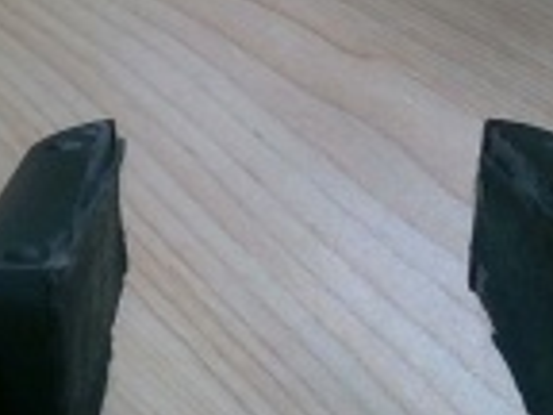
**For the log: distance between the point at [147, 159] and the point at [332, 159] (centimeters)? Roughly is fine. Spell it out.**
five centimetres

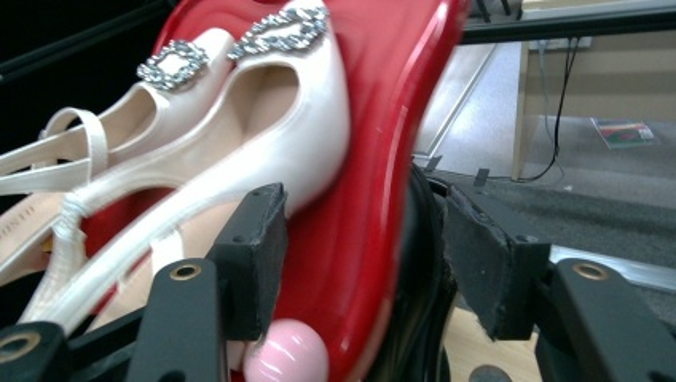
**For the log: distance between the point at [59, 174] and the point at [273, 161] (centimeters)? Roughly is fine. Spell it out.**
fourteen centimetres

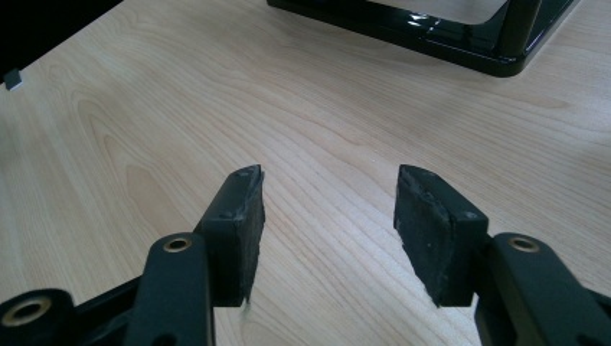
**For the log: distance between the point at [120, 95] and the point at [310, 199] (centimeters)? Roughly is fine. Spell it out.**
twenty-six centimetres

